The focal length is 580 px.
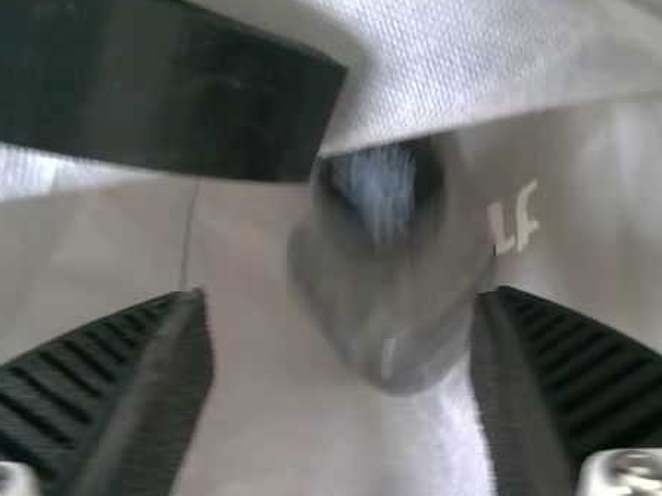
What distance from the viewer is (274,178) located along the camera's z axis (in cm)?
9.9

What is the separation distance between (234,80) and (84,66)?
21mm

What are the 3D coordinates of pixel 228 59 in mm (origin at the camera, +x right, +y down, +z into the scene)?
(-15, -27, 86)

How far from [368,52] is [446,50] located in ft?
0.046

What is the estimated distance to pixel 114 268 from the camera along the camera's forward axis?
0.893 feet

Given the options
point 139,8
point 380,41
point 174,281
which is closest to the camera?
point 139,8

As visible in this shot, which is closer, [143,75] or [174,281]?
[143,75]

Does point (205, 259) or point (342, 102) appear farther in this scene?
point (205, 259)

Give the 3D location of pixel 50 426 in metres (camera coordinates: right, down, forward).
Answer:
(-0.037, 0.024, 0.080)

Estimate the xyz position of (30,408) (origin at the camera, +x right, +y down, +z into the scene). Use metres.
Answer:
(-0.042, 0.022, 0.083)

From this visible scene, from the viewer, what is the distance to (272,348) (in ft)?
0.881

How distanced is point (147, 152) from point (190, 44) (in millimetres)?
16

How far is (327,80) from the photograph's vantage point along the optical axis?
0.321 ft

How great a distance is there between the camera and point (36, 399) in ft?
0.278

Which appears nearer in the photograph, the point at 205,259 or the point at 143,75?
the point at 143,75

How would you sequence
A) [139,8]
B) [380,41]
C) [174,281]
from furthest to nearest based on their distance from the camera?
[174,281] → [380,41] → [139,8]

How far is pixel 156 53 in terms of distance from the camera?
81 millimetres

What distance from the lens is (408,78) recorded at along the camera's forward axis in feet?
0.346

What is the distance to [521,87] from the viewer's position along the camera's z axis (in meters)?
0.108

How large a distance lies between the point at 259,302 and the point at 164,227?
0.057 m

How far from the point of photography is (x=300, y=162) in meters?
0.102
